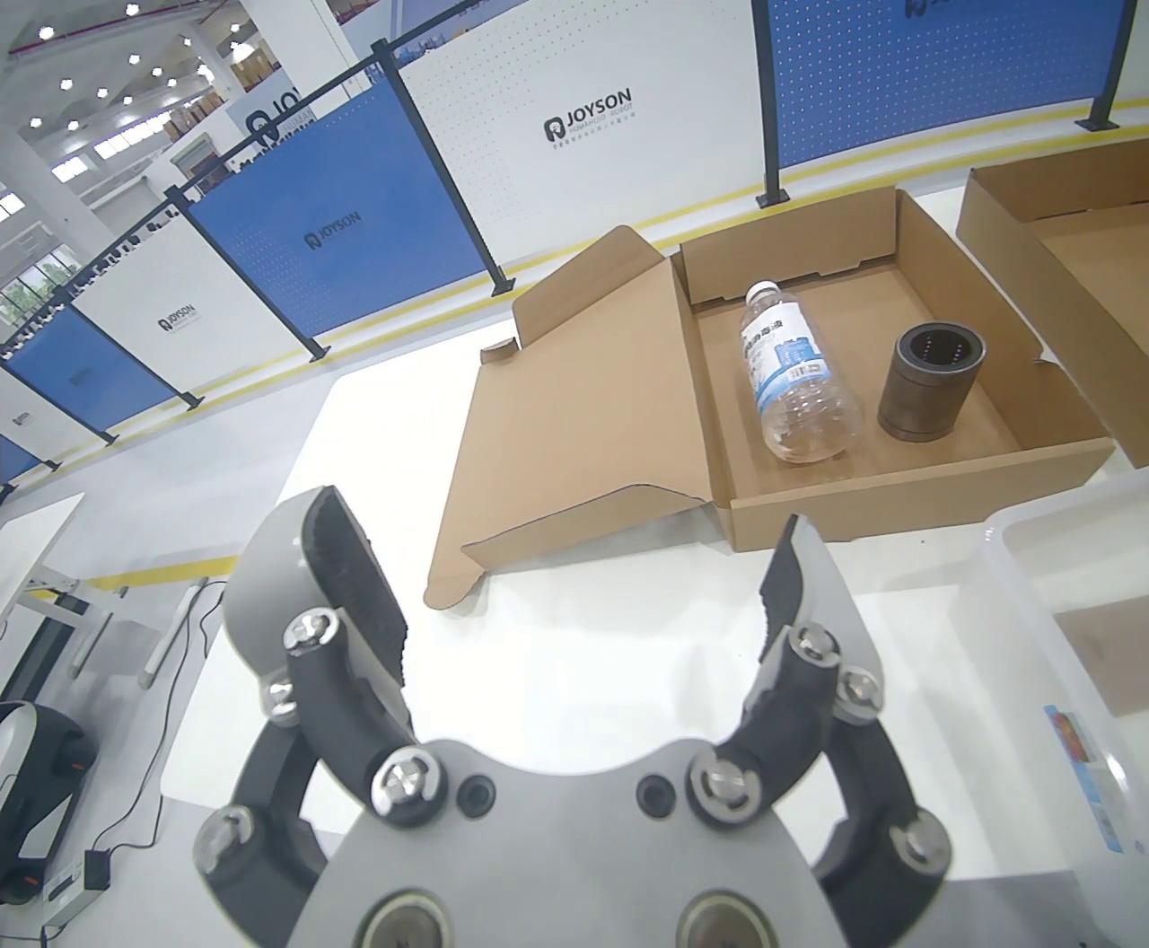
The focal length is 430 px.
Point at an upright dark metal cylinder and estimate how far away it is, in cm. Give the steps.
Pixel: (926, 381)
Endpoints: (916, 442), (947, 322)
Apparent span = √((947 - 916)² + (442 - 322)²) = 124 px
Actual span ≈ 8.3 cm
Distance from the camera = focal length × actual span / apparent span = 430 × 8.3 / 124 = 28.8 cm
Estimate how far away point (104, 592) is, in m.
1.80
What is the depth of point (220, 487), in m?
2.50
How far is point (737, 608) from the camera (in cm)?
29.4
